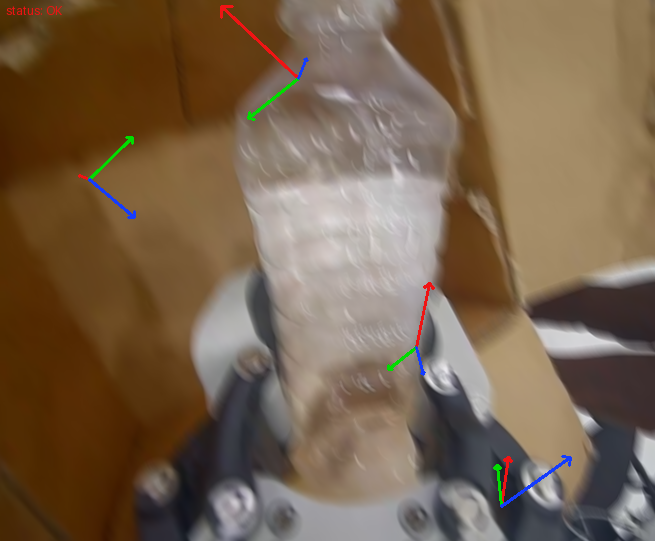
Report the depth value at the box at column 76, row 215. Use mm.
254 mm.
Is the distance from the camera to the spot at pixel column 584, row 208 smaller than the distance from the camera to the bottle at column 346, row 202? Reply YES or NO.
NO.
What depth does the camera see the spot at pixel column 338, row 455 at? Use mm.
105 mm.
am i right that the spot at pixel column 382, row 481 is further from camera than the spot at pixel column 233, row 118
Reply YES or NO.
NO.
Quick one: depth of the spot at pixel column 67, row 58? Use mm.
154 mm.
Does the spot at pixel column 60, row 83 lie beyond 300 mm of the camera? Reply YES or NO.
NO.
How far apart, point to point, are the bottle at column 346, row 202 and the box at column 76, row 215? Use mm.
265 mm.
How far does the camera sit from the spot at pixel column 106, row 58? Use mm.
166 mm.
